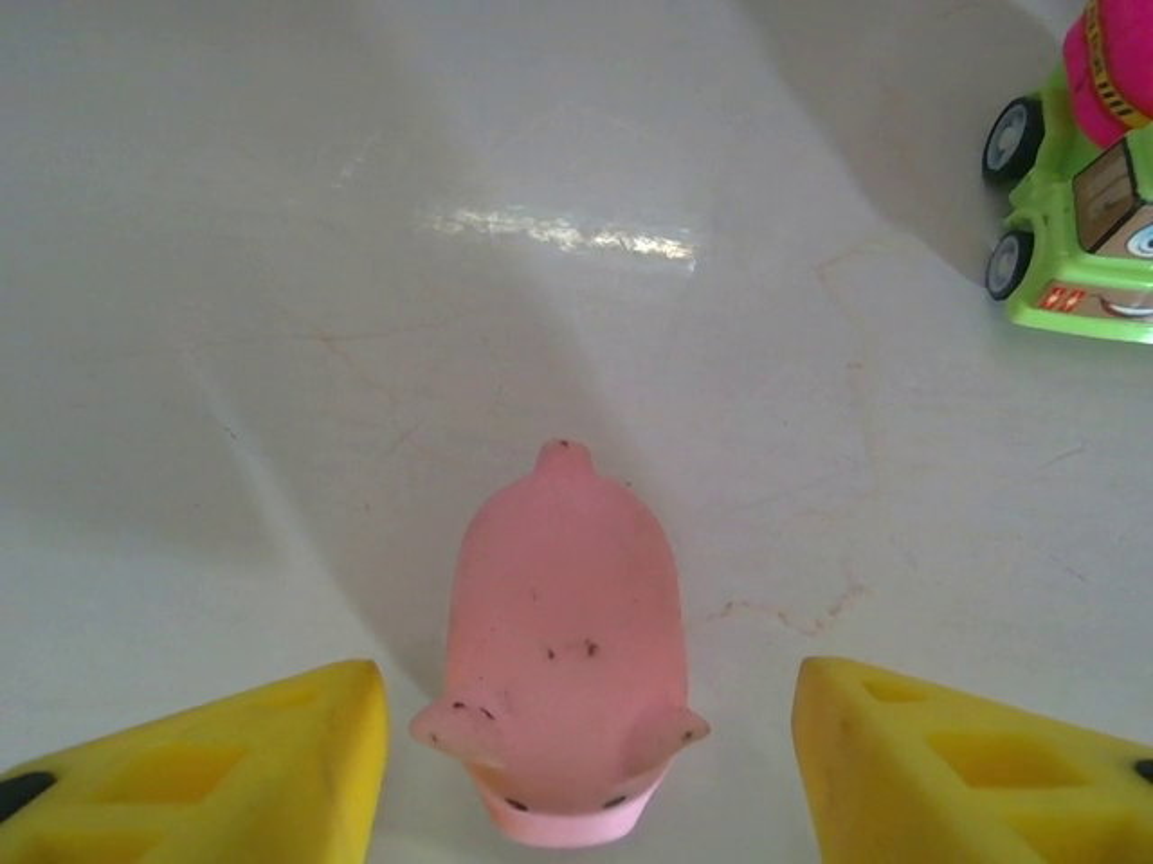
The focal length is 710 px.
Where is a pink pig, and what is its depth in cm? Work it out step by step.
Pixel: (566, 719)
Edges: (459, 554), (669, 764)
Size in pixels = sqrt((669 - 459)^2 + (764 - 554)^2) = 297 px
Physical size: about 3.5 cm
Distance = focal length * physical size / size in pixels = 710 * 3.5 / 297 = 8.4 cm
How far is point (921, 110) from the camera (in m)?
0.127
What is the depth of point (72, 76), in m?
0.134
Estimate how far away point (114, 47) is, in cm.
13.5
